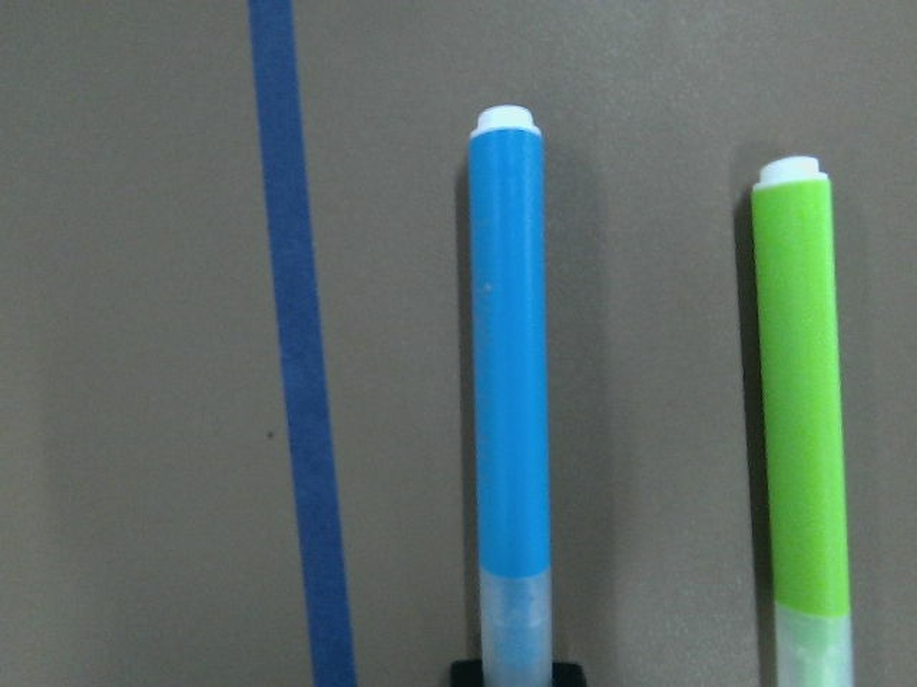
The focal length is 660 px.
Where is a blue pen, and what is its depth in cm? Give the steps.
Position in the image: (505, 149)
Endpoints: (476, 397), (546, 396)
Size in the image = √((546 − 476)² + (397 − 396)²) = 70 px
Actual size ≈ 1.5 cm
Depth = focal length × actual size ÷ size in the image = 660 × 1.5 ÷ 70 = 14.1 cm
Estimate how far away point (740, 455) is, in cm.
15.1
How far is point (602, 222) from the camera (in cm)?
15.0
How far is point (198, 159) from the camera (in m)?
0.152
